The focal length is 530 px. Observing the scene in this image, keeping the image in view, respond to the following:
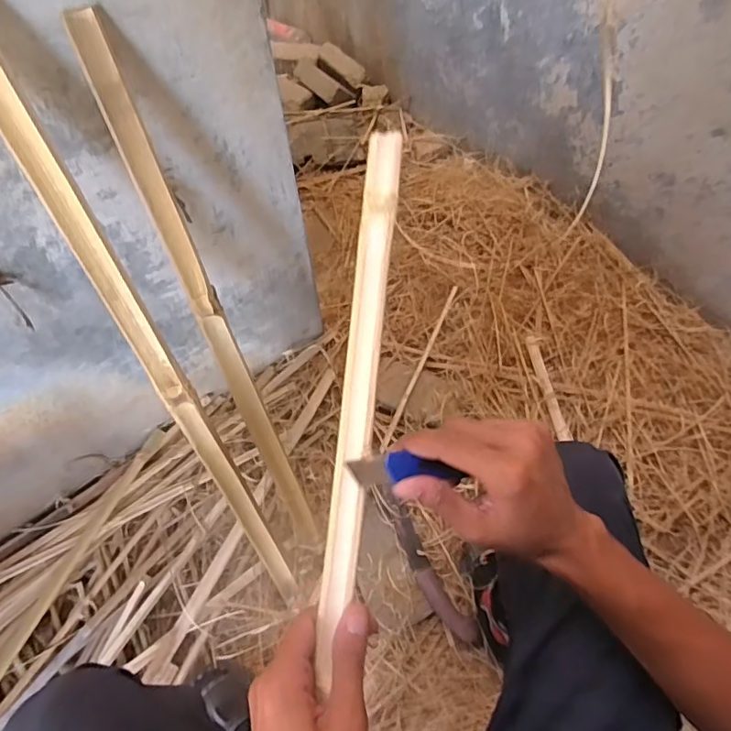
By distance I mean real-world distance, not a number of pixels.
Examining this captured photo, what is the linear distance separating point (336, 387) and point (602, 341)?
1.833 ft

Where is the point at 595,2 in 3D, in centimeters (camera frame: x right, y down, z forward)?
(43.0, -67.8, 98.7)

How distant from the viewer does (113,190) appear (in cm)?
65.5

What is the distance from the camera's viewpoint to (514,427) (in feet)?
1.213

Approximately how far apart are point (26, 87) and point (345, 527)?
1.756 feet

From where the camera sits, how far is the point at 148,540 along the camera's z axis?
979mm

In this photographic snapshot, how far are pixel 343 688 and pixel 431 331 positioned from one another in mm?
889

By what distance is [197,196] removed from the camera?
2.427 ft

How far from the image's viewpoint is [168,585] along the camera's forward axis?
923 mm

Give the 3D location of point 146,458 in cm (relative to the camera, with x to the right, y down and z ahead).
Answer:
(-41.9, 17.8, 100.9)

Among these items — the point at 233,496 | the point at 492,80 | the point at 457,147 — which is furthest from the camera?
the point at 457,147

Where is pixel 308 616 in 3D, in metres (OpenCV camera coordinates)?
(-0.038, 0.165, 0.348)

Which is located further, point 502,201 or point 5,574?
point 502,201

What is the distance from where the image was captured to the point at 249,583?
92.9 cm

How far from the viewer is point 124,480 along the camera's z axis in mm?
991

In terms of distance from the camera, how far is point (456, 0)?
4.085 feet

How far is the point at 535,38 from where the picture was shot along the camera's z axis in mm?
1118

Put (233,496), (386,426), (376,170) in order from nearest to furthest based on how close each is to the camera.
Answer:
(376,170) → (233,496) → (386,426)

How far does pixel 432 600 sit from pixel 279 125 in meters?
0.762

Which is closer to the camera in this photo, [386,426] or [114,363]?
[114,363]

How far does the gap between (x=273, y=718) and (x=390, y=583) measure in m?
0.588

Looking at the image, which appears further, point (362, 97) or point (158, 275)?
point (362, 97)

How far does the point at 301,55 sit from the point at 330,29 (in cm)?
15.7
